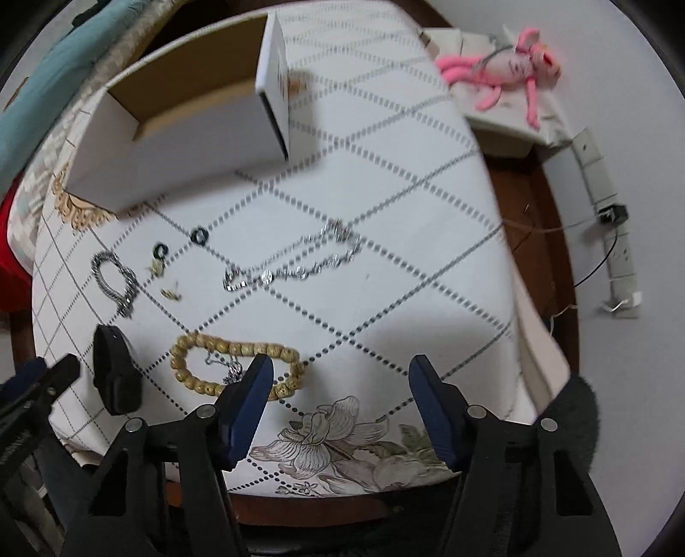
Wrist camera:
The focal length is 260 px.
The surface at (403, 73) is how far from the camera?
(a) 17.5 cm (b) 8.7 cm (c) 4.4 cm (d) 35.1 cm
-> (a) 17.5 cm
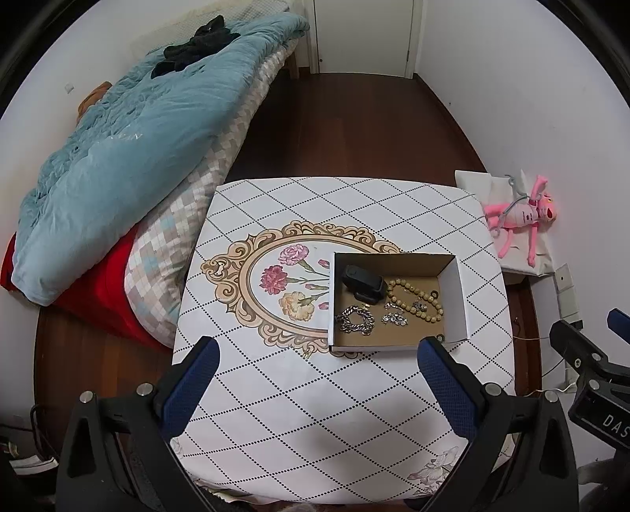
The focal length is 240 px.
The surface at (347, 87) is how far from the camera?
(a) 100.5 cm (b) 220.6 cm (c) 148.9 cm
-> (c) 148.9 cm
